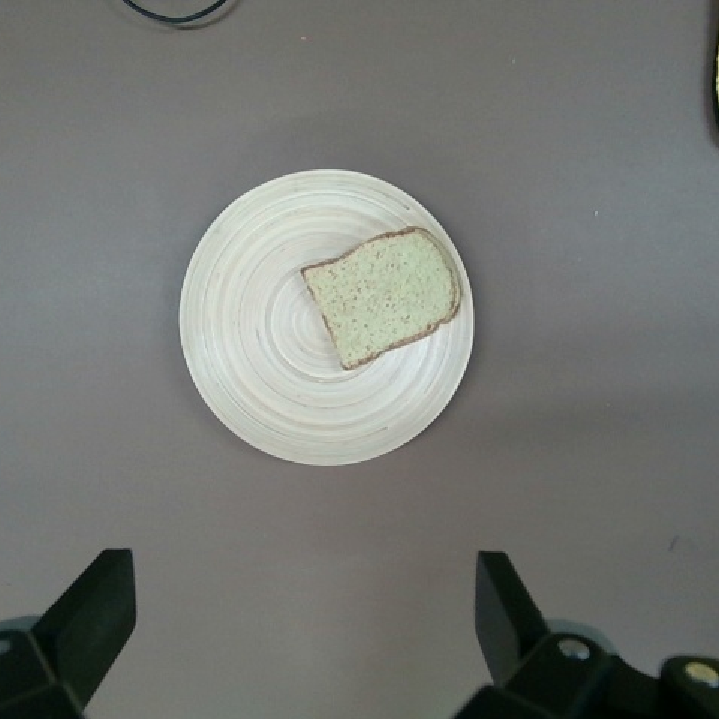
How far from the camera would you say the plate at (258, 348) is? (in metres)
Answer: Approx. 0.625 metres.
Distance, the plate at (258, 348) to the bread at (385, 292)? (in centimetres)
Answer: Approx. 15.0 centimetres.
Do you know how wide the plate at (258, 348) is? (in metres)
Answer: Approx. 0.298 metres.
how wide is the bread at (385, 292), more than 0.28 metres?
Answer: Nope.
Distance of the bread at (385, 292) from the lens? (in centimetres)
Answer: Approx. 58.6 centimetres.
